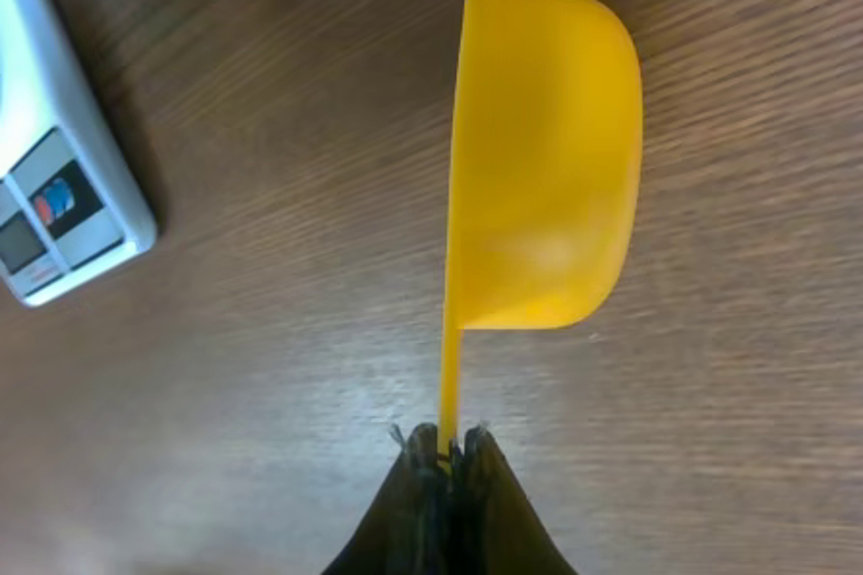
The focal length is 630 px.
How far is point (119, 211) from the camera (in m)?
0.267
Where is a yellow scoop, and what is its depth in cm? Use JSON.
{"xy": [548, 76], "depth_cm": 11.2}
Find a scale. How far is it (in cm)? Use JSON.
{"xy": [20, 142], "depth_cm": 28.4}
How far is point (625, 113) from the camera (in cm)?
11.5
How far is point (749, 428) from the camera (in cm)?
15.7
